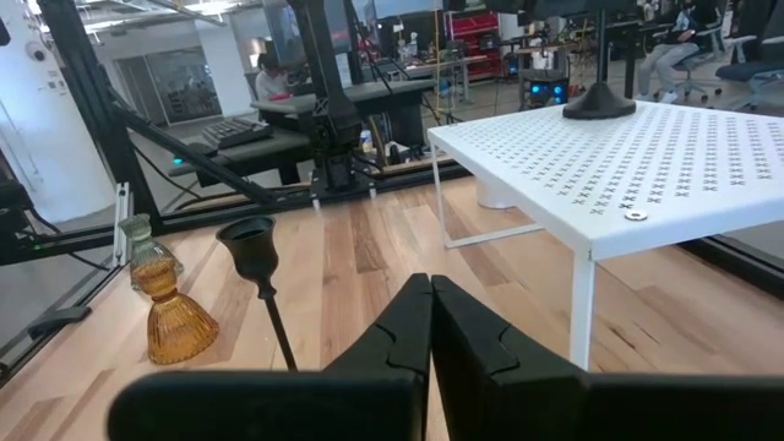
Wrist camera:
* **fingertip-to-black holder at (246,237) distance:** 132mm
